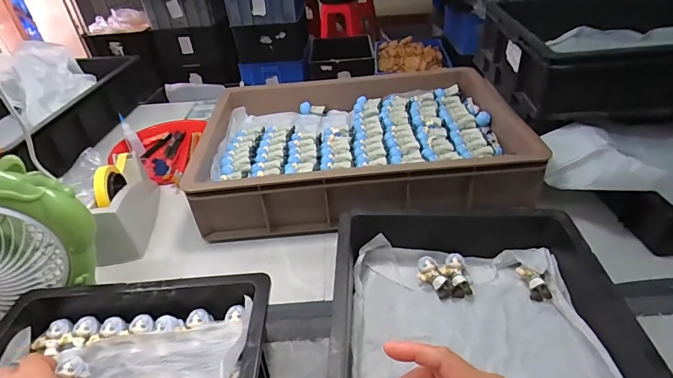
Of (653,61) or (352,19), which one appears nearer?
(653,61)

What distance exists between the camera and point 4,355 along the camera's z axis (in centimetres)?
42.2

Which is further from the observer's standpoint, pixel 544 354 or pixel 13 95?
pixel 13 95

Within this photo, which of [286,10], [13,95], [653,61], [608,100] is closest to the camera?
[653,61]

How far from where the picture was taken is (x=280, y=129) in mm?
795

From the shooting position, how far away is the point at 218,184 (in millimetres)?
602

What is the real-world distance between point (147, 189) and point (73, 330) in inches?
11.89

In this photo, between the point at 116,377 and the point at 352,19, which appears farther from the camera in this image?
the point at 352,19

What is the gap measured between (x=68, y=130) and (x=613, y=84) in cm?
104.9

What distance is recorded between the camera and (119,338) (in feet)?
1.496

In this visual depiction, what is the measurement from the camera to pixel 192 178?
0.615m

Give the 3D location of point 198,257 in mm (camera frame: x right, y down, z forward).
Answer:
(-226, 112, 641)

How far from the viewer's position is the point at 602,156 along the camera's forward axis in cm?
59.4

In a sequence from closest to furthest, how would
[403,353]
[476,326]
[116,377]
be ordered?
[403,353] < [116,377] < [476,326]

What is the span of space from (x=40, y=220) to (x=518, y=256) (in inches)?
23.44

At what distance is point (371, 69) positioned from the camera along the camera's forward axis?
1.972 metres

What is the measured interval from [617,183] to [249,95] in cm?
71.1

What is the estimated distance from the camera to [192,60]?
2129 mm

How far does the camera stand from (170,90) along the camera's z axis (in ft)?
5.161

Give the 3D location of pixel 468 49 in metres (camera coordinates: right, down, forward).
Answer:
(0.561, -0.593, 1.669)

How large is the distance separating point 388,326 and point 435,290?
8.7 centimetres

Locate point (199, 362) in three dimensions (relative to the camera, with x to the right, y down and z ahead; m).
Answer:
(-0.153, 0.194, 0.437)

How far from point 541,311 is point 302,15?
1888 millimetres
